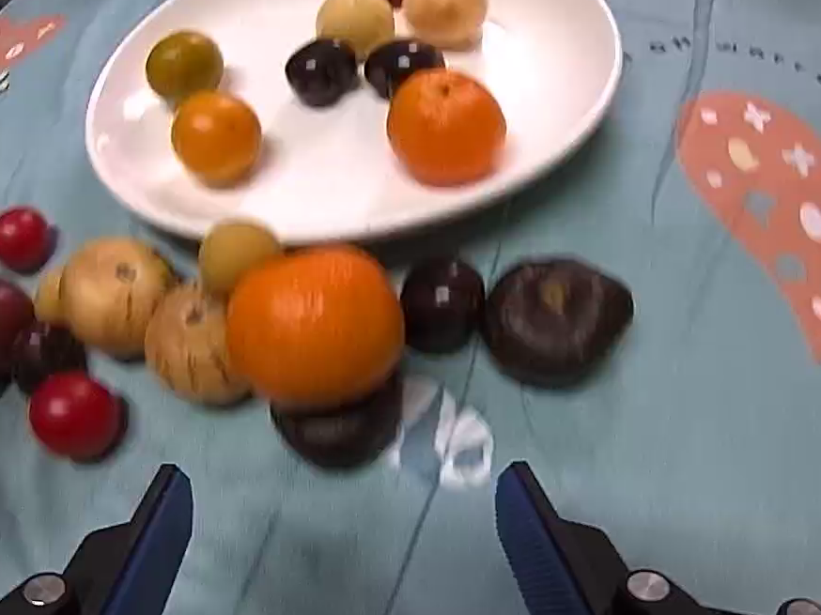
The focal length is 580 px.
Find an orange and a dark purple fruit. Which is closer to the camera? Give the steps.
Orange: at (316, 321), depth ~ 13.7 cm
Dark purple fruit: at (320, 71), depth ~ 23.8 cm
Comparison: 13.7 < 23.8
Answer: orange
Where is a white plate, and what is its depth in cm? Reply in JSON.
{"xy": [326, 177], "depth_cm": 23.1}
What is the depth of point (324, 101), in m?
0.256
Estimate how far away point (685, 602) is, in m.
0.067
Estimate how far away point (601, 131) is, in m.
0.223
